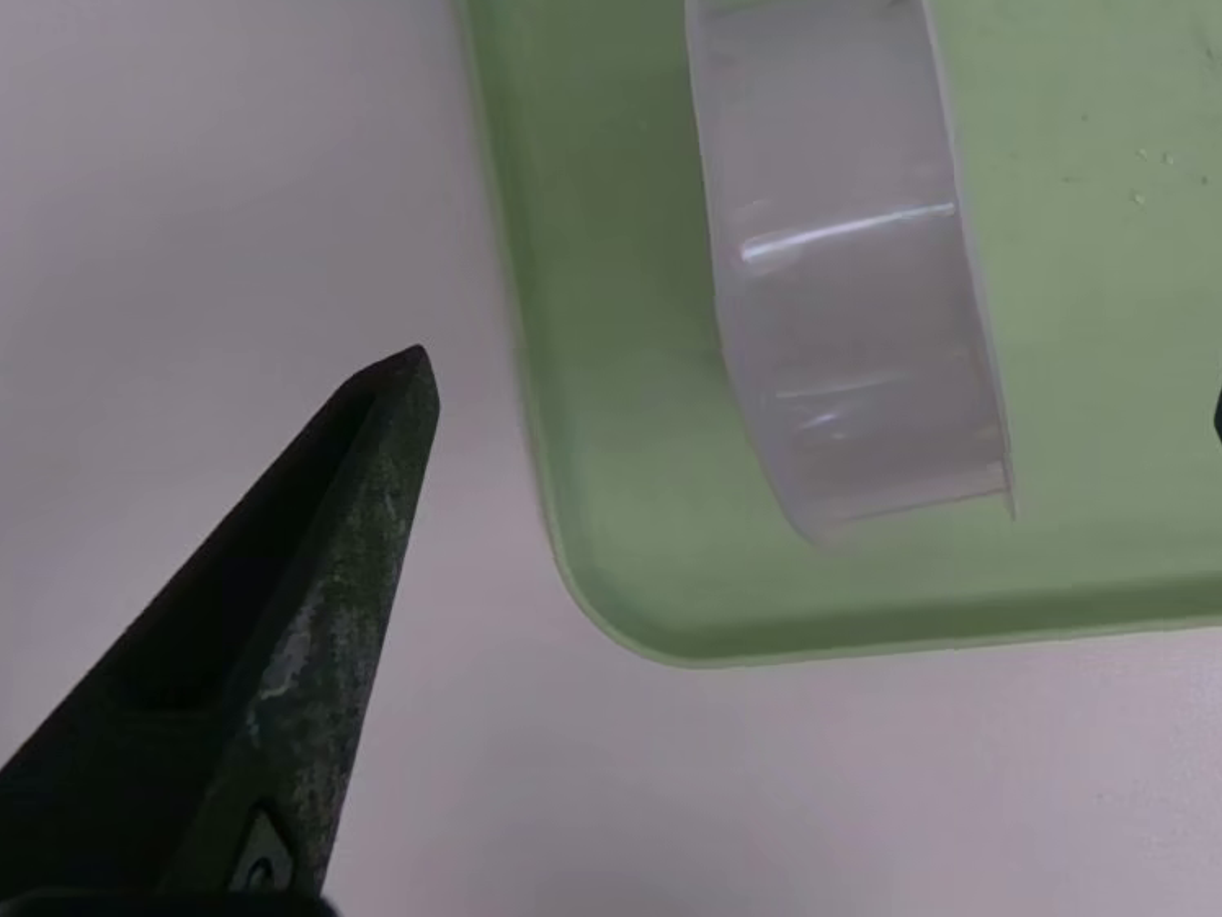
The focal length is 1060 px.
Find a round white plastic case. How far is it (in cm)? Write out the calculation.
Position in the image: (843, 268)
Opposite edges: (711, 255), (959, 210)
Apparent size = sqrt((959 - 711)^2 + (255 - 210)^2) = 252 px
Physical size ≈ 3.3 cm
Distance from the camera = focal length * physical size / apparent size = 1060 * 3.3 / 252 = 13.9 cm
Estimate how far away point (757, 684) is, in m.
0.262
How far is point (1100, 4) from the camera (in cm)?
22.3
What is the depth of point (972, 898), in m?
0.265
